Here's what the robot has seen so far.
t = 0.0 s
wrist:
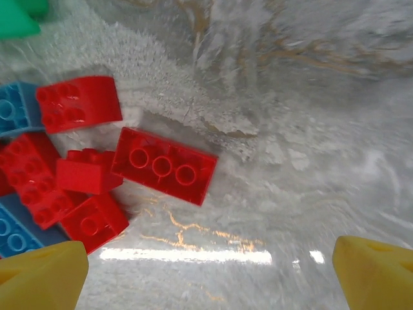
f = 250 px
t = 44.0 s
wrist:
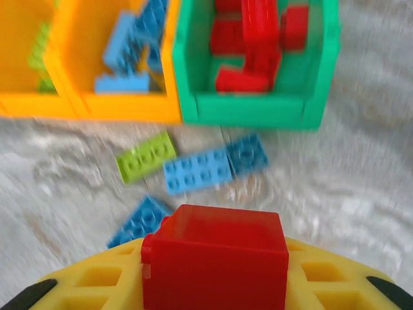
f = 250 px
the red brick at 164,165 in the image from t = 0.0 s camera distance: 16.4 cm
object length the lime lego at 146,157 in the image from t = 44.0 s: 6.7 cm
